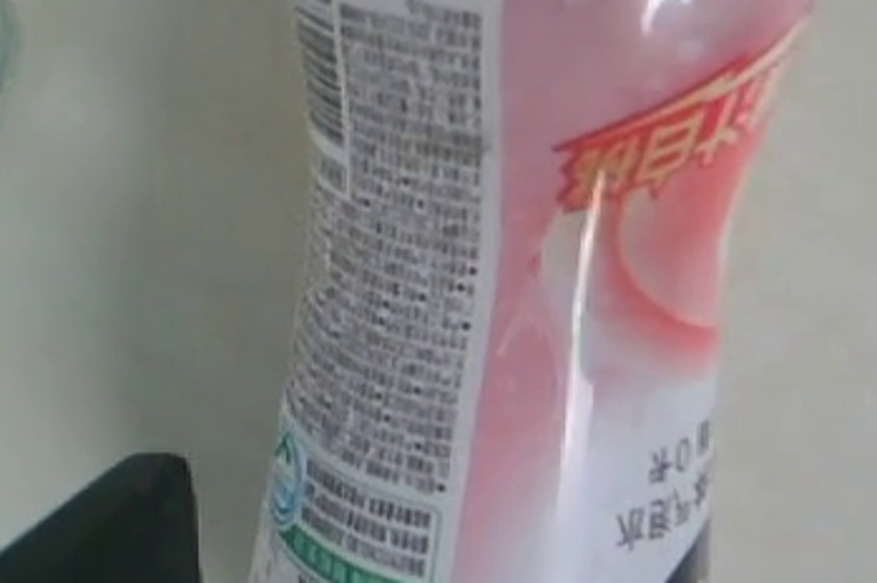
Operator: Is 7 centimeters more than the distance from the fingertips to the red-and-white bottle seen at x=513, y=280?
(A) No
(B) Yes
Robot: (B)
